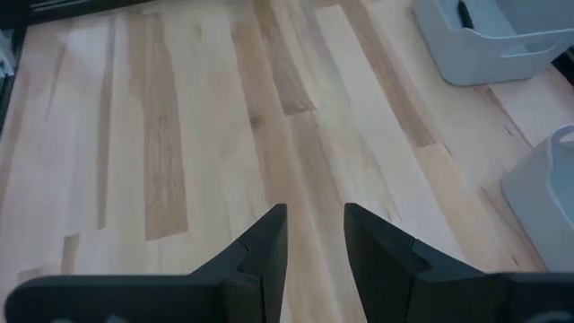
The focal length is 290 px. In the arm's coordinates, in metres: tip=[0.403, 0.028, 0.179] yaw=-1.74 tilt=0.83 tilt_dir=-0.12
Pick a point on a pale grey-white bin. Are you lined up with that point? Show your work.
Pale grey-white bin: pixel (521, 36)
Where the gripper would land if it went straight down: (309, 272)
Gap right in the image ≈ 0.222 m
Gap up in the image ≈ 0.217 m
Image right, in the arm's axes = (cos(yaw), sin(yaw)) = (cos(-1.74), sin(-1.74)) = (-0.168, -0.986)
Image up, in the arm's axes = (-sin(yaw), cos(yaw)) = (0.986, -0.168)
Move = gap right * image right + gap up * image up = 0.222 * (-0.168, -0.986) + 0.217 * (0.986, -0.168) = (0.177, -0.255) m
Target = tip + move = (0.403, 0.028) + (0.177, -0.255) = (0.580, -0.227) m
Distance to move = sqrt(0.177^2 + (-0.255)^2) = 0.310 m
Lined up (within 0.02 m)? 0.310 >= 0.02, so no
